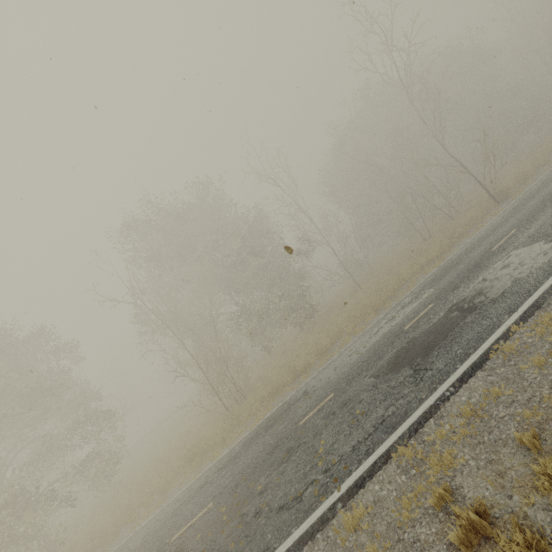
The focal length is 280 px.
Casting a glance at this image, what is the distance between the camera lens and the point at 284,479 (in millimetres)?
7035

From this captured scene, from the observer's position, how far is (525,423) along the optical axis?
437 centimetres

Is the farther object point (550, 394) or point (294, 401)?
point (294, 401)

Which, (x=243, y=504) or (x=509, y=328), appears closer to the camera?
(x=509, y=328)

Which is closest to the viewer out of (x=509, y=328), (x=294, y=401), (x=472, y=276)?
(x=509, y=328)

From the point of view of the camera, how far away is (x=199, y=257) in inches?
894

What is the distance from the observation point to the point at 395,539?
4188mm

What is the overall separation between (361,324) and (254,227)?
13488 mm

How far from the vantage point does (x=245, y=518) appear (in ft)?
22.1

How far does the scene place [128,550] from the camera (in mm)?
9711

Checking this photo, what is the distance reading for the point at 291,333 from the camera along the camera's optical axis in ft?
93.0

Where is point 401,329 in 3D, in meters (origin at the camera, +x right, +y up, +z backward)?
(4.64, -1.99, -10.21)

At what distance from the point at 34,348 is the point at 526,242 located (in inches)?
1114

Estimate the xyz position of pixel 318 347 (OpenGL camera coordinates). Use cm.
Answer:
(243, -404, -1569)

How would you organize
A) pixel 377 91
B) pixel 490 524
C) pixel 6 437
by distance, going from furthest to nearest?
1. pixel 377 91
2. pixel 6 437
3. pixel 490 524

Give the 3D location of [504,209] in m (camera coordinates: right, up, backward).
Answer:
(13.23, 3.88, -16.00)

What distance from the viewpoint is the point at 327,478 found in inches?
240

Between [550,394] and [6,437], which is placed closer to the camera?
[550,394]

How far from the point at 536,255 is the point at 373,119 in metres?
30.8

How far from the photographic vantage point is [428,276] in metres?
14.3

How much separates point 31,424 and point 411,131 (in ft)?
113

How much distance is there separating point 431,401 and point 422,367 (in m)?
1.36
